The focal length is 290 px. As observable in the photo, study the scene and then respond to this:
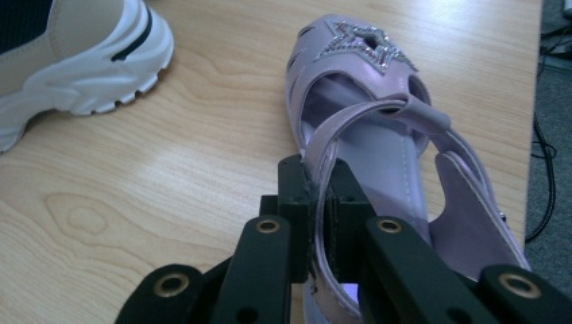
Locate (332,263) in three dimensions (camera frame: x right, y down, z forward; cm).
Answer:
(1.3, 2.8, 8.0)

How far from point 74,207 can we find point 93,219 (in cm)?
1.5

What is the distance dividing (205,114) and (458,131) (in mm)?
152

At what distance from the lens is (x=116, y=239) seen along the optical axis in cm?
15.0

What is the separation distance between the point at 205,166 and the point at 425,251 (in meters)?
0.13

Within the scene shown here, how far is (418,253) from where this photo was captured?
0.06 m

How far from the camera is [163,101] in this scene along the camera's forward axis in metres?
0.19

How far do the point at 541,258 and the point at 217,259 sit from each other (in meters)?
0.86

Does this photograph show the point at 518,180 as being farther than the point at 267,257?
Yes

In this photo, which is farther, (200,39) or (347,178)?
(200,39)

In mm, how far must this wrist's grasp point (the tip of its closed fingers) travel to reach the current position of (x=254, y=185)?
54

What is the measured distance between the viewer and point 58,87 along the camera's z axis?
0.17 meters

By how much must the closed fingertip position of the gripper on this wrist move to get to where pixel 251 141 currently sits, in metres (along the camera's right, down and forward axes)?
(-0.029, -0.019, 0.062)

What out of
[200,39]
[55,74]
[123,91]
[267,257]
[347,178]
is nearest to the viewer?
[267,257]

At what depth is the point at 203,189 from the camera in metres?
0.16

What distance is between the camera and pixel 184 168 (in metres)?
0.17

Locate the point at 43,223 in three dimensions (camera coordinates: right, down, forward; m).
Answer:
(-0.130, 0.033, 0.157)

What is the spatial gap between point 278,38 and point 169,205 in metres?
0.14

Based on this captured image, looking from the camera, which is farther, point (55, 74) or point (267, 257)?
point (55, 74)

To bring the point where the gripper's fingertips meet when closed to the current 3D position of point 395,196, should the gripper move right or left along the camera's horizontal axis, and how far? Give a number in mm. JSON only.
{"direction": "right", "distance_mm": 38}

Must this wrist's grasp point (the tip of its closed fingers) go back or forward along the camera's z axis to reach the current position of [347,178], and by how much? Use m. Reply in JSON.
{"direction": "back", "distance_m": 0.022}

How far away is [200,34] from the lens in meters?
0.23

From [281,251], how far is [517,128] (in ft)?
0.57

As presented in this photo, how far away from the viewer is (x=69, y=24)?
0.15m

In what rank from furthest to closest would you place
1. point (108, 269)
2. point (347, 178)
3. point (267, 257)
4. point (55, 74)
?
point (55, 74), point (108, 269), point (347, 178), point (267, 257)

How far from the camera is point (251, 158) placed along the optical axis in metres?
0.17

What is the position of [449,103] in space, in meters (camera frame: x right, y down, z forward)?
(0.101, -0.036, 0.179)
